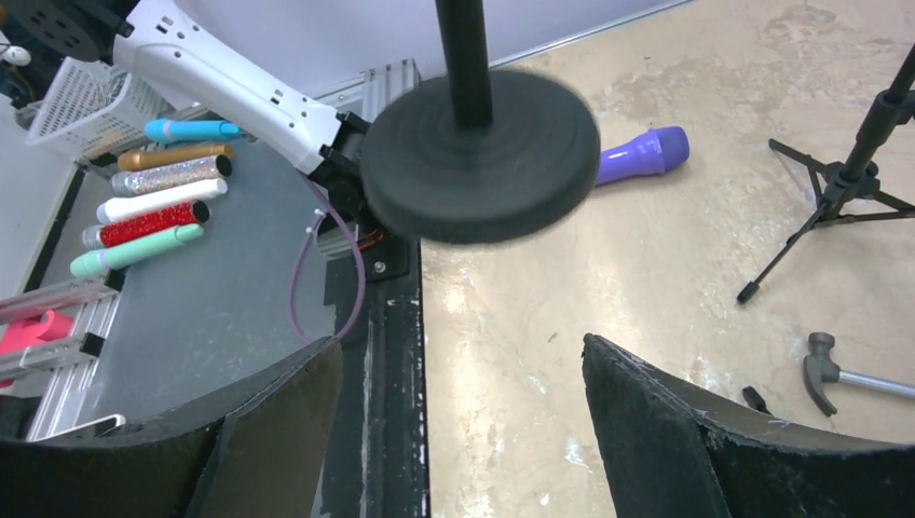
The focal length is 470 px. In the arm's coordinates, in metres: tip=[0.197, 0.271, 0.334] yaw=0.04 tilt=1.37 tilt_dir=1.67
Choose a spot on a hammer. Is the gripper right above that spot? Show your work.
Hammer: pixel (821, 369)
Going straight down, the gripper lands at: (577, 477)
Offset right in the picture ≈ 0.206 m
Offset up in the picture ≈ 0.069 m
Picture right, in the arm's axes = (cos(yaw), sin(yaw)) = (cos(0.04), sin(0.04)) = (0.999, 0.040)
Picture up, in the arm's axes = (-sin(yaw), cos(yaw)) = (-0.040, 0.999)
Move = offset right × picture right + offset up × picture up = 0.206 × (0.999, 0.040) + 0.069 × (-0.040, 0.999) = (0.203, 0.077) m
New position = tip + move = (0.197, 0.271) + (0.203, 0.077) = (0.400, 0.348) m
Distance to move = √(0.203² + 0.077²) = 0.217 m
Lined up (within 0.02 m)? 0.217 ≥ 0.02, so no
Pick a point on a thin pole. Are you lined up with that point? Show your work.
Thin pole: pixel (462, 26)
Going straight down, the gripper lands at: (577, 477)
Offset right in the picture ≈ 0.015 m (measured in the arm's xy plane; from this camera angle, the point appears left of the landing spot)
Offset up in the picture ≈ 0.099 m
Picture right, in the arm's axes = (cos(yaw), sin(yaw)) = (cos(0.04), sin(0.04)) = (0.999, 0.040)
Picture up, in the arm's axes = (-sin(yaw), cos(yaw)) = (-0.040, 0.999)
Move = offset right × picture right + offset up × picture up = 0.015 × (0.999, 0.040) + 0.099 × (-0.040, 0.999) = (0.011, 0.100) m
New position = tip + move = (0.197, 0.271) + (0.011, 0.100) = (0.208, 0.371) m
Distance to move = √(0.011² + 0.100²) = 0.101 m
Lined up (within 0.02 m)? 0.101 ≥ 0.02, so no
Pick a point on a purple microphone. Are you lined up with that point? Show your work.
Purple microphone: pixel (653, 153)
Going straight down, the gripper lands at: (577, 477)
Offset right in the picture ≈ 0.123 m
Offset up in the picture ≈ 0.303 m
Picture right, in the arm's axes = (cos(yaw), sin(yaw)) = (cos(0.04), sin(0.04)) = (0.999, 0.040)
Picture up, in the arm's axes = (-sin(yaw), cos(yaw)) = (-0.040, 0.999)
Move = offset right × picture right + offset up × picture up = 0.123 × (0.999, 0.040) + 0.303 × (-0.040, 0.999) = (0.111, 0.308) m
New position = tip + move = (0.197, 0.271) + (0.111, 0.308) = (0.308, 0.579) m
Distance to move = √(0.111² + 0.308²) = 0.327 m
Lined up (within 0.02 m)? 0.327 ≥ 0.02, so no
